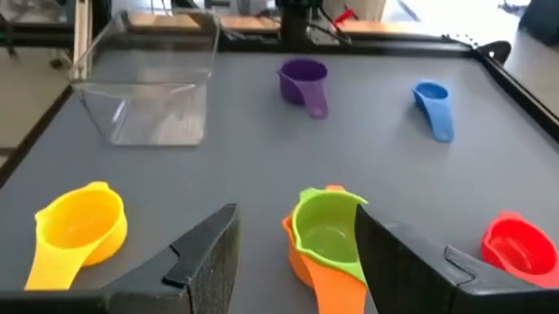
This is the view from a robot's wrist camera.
Distance between point <136, 21> and point <152, 246> please
In inches, please.
Looks like 17.0 inches.
Find the depth of point <281, 229>. In inches, please.
About 13.4 inches.
Along the optical axis, what's the offset from point <176, 196> to point <472, 145> (inches)?
by 3.7 inches
Calculate the distance from point <472, 145> to point <281, 229>. In inches, please.
My estimate is 11.9 inches.
Which is nearer in depth, point <1, 38> or point <152, 246>?
Point <152, 246> is nearer the lens.
Is point <197, 273> farther from the camera than point <136, 21>?
No.
